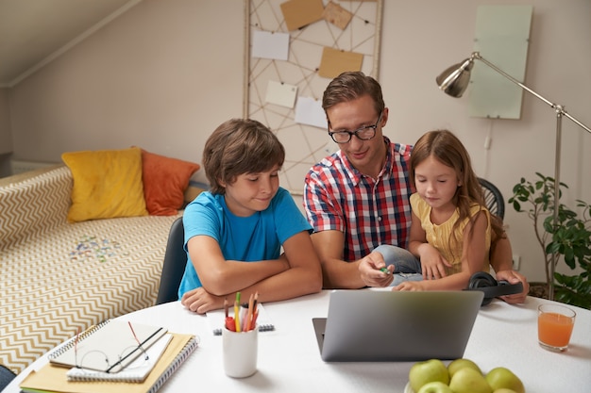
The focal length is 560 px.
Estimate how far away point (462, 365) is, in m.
0.933
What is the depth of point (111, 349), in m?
1.008
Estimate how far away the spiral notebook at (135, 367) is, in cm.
96.5
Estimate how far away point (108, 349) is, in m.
1.057
